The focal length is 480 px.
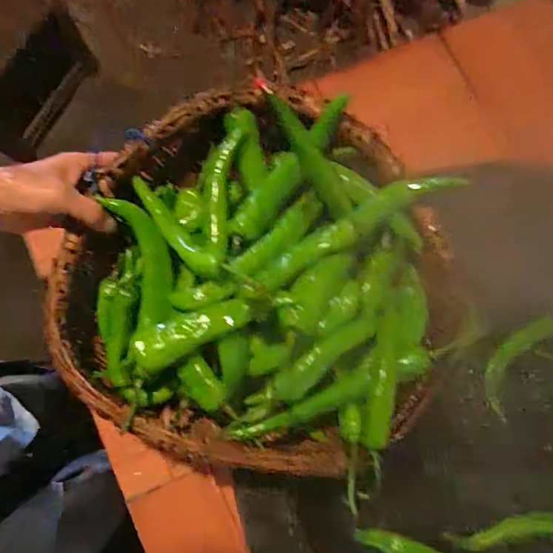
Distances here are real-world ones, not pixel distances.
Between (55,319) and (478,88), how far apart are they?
0.608 m

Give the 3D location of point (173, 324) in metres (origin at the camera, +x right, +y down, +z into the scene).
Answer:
(-0.089, 0.041, 0.407)

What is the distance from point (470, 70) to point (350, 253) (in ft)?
1.238

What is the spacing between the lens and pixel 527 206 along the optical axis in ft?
2.455

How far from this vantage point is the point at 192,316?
0.411m

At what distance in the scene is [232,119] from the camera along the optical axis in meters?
0.455

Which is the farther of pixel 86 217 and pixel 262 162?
pixel 262 162

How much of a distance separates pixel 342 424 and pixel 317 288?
0.419 feet

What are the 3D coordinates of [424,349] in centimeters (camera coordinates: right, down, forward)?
(13.7, 6.9, 46.0)

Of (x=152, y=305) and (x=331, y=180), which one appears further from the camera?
(x=331, y=180)

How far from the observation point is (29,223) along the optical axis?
0.406 meters

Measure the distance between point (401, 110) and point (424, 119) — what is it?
1.45 inches

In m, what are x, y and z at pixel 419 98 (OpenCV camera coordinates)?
(0.198, -0.249, 0.690)

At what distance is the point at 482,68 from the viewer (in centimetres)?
65.1

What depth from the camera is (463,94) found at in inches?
26.76

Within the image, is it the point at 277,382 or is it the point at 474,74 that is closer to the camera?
the point at 277,382

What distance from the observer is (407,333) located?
46.3 centimetres

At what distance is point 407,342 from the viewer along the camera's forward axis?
0.460 m

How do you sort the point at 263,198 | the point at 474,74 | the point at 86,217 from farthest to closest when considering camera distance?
the point at 474,74, the point at 263,198, the point at 86,217

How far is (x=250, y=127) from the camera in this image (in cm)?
45.2

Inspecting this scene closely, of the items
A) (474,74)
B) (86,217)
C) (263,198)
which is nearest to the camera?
(86,217)

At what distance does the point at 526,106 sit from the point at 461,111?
80 mm

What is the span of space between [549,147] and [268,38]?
480 millimetres
